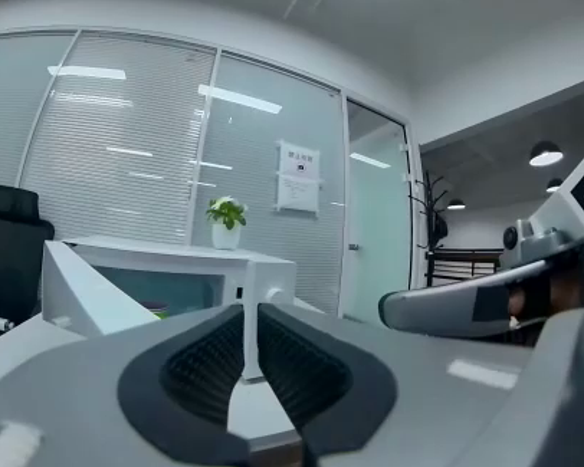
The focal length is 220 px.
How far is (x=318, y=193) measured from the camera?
155.8 cm

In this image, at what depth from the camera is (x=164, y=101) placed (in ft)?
3.355

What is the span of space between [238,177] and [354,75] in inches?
64.19

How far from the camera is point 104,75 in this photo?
81.2cm

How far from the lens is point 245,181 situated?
128.9 centimetres

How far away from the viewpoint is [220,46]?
115.3cm

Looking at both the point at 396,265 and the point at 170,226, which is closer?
the point at 170,226

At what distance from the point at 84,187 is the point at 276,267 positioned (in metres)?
1.190

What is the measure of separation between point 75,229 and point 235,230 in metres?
1.027

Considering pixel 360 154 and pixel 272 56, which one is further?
pixel 360 154

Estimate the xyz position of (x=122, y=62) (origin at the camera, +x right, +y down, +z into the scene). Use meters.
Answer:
(-1.060, -1.081, 0.859)

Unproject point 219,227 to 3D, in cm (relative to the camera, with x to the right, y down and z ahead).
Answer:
(-18.8, -1.2, 54.3)

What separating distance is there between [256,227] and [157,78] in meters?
1.177

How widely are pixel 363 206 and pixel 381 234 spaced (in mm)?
352

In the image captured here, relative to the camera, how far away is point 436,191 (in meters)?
2.193

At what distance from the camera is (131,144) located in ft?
3.111

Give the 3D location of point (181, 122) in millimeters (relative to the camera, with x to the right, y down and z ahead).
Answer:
(-654, -662, 1084)

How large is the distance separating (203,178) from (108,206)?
0.562 metres

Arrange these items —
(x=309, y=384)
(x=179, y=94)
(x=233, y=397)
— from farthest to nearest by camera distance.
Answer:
1. (x=179, y=94)
2. (x=233, y=397)
3. (x=309, y=384)

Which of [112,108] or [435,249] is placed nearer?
[112,108]

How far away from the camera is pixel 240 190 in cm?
127.7

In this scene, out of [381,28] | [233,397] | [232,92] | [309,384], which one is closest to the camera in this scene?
[309,384]

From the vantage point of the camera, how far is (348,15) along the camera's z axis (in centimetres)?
158.2
